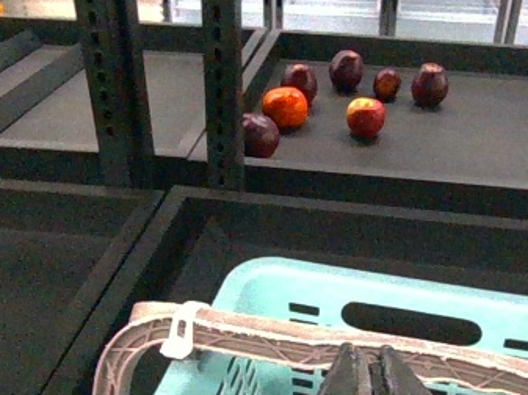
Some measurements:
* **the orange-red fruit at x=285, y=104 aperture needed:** 89 mm
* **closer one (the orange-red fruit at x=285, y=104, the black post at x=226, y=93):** The black post
